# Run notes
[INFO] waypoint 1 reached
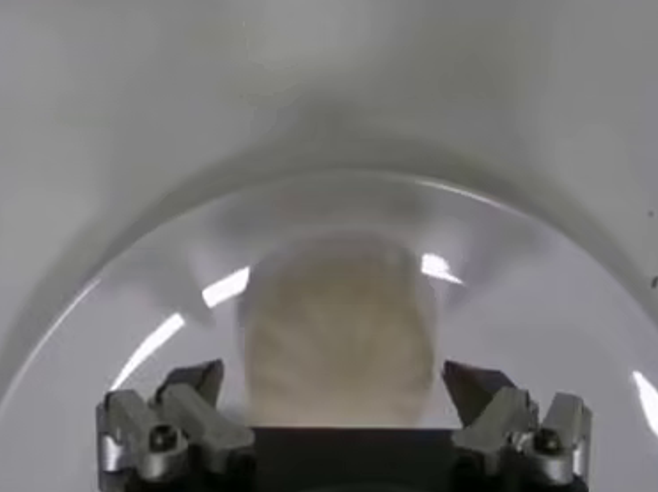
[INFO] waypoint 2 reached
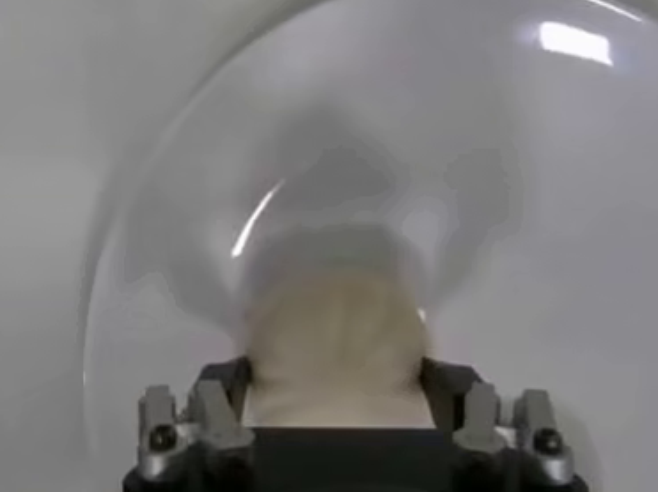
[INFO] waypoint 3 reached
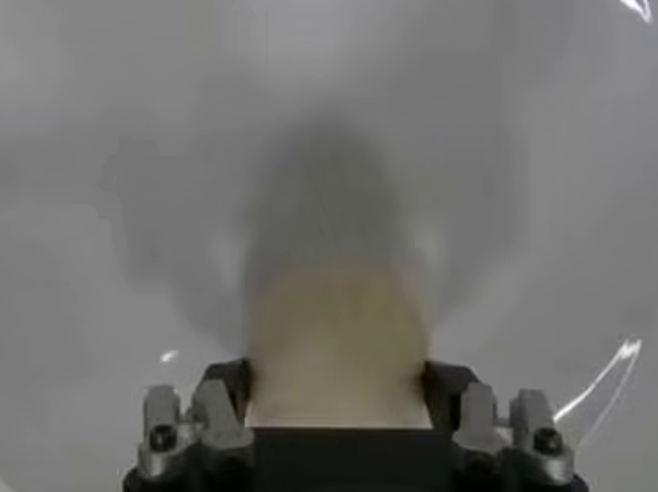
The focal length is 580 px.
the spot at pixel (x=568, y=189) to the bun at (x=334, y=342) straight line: 12 centimetres
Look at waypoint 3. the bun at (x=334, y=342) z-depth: 22 centimetres
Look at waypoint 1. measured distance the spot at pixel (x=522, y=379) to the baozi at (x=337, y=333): 9 centimetres
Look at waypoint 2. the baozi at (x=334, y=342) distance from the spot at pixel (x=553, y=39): 16 centimetres
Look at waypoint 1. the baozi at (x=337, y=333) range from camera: 25 centimetres
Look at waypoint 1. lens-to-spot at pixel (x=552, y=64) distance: 27 centimetres
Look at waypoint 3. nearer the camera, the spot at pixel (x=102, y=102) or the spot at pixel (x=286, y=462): the spot at pixel (x=286, y=462)
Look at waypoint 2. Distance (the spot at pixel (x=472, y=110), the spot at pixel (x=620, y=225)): 8 centimetres
